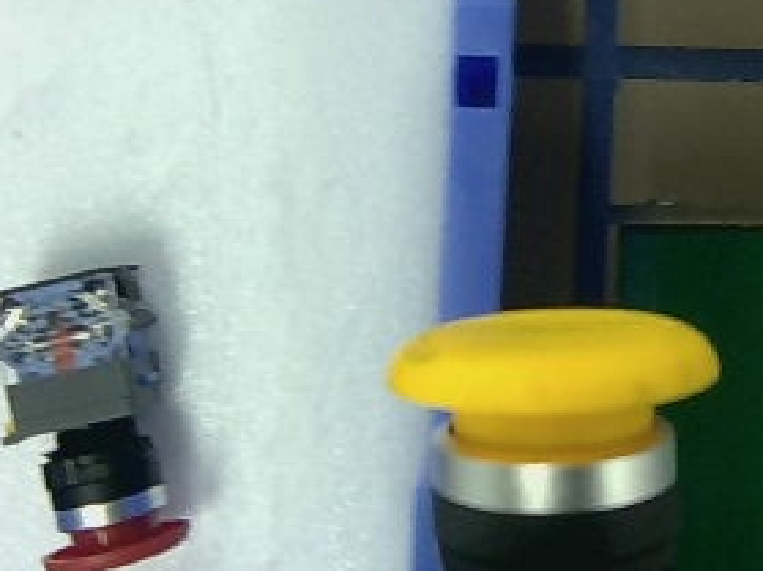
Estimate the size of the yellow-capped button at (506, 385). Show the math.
Physical size: about 3.7 cm
Opposite edges: (392, 385), (706, 385)
Size in pixels = 706 - 392 = 314 px
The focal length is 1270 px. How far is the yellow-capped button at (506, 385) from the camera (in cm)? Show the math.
Distance = focal length * physical size / size in pixels = 1270 * 3.7 / 314 = 15.0 cm
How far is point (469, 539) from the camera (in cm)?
14.5
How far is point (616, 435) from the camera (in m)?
0.145
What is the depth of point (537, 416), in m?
0.143
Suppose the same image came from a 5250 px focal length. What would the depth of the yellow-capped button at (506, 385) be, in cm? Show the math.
Distance = focal length * physical size / size in pixels = 5250 * 3.7 / 314 = 61.9 cm
